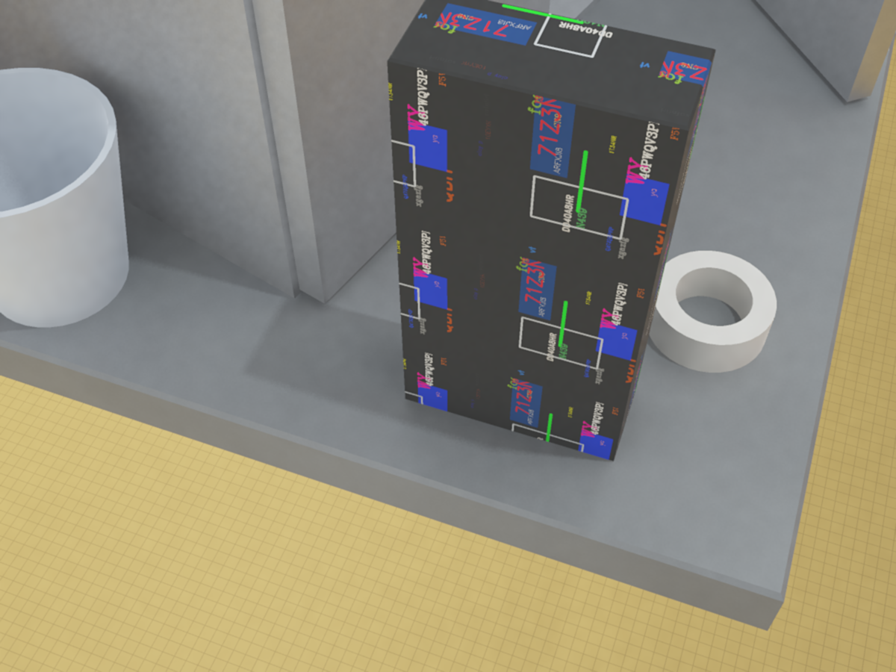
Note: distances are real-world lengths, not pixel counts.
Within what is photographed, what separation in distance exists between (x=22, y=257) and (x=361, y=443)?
15.0cm

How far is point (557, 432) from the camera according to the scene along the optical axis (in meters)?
0.43

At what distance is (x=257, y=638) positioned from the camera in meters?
1.30

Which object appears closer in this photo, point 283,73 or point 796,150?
point 283,73

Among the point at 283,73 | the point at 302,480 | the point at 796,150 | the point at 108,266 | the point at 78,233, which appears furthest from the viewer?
the point at 302,480

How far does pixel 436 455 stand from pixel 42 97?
0.22 m

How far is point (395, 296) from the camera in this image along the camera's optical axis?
482 mm

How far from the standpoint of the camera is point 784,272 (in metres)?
0.49

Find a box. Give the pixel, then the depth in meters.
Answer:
(535,210), 0.339 meters

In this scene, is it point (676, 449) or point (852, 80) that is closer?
point (676, 449)

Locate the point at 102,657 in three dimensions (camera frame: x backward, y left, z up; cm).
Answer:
(-128.5, 40.4, -37.6)

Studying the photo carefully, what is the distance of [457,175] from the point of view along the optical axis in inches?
13.35

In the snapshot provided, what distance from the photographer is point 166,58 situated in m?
0.41

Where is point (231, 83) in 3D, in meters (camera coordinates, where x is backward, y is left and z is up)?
(-0.398, 0.078, 0.092)

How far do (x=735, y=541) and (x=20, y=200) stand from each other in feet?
1.11

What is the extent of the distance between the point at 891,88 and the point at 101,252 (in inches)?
69.69

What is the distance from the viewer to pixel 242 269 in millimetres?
492

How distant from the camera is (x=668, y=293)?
1.505 ft
